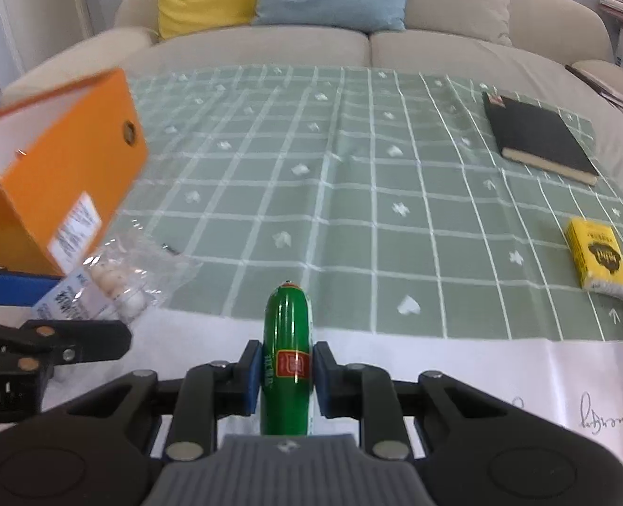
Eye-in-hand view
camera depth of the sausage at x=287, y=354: 130mm.
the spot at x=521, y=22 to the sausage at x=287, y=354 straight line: 1275mm.
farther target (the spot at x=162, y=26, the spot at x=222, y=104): The spot at x=162, y=26.
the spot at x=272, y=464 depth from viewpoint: 51mm.
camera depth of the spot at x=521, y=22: 818mm.
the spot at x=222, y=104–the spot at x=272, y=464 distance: 505mm.
